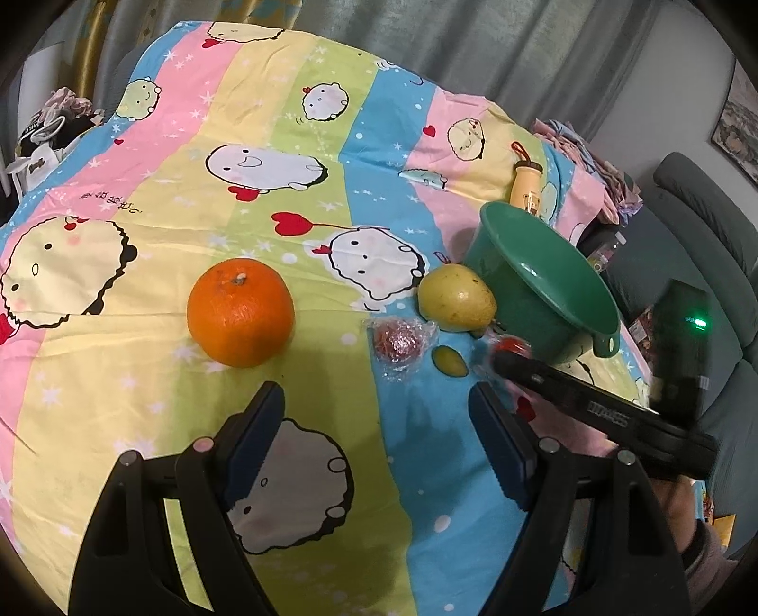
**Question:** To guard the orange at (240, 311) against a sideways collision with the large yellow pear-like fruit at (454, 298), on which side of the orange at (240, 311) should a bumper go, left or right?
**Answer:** Right.

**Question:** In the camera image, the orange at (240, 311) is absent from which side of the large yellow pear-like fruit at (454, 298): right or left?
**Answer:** Right.

